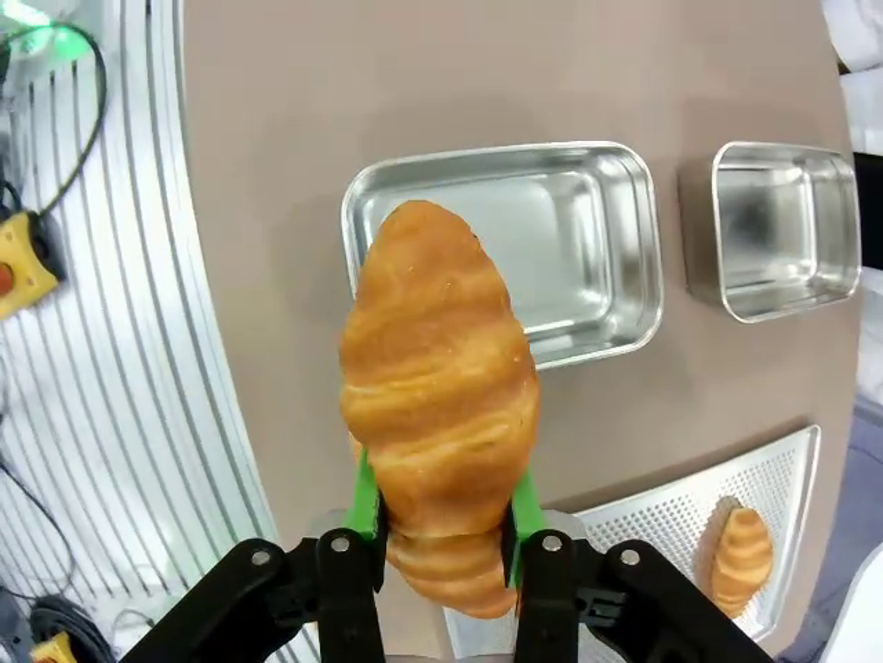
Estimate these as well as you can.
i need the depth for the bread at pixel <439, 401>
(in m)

approx. 0.114 m

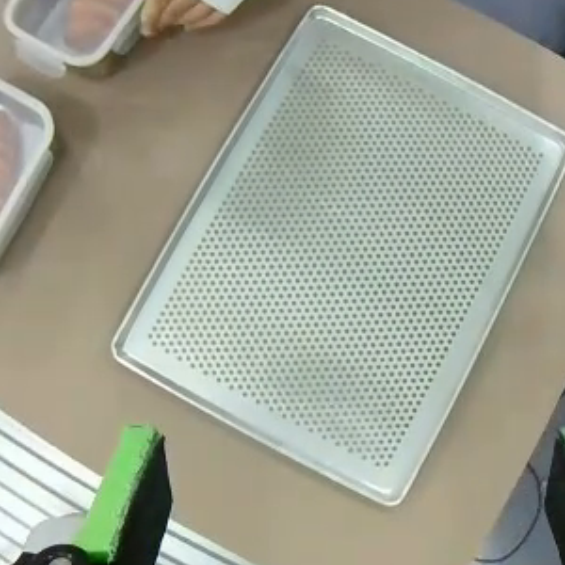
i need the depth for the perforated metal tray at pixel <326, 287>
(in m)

approx. 0.639 m

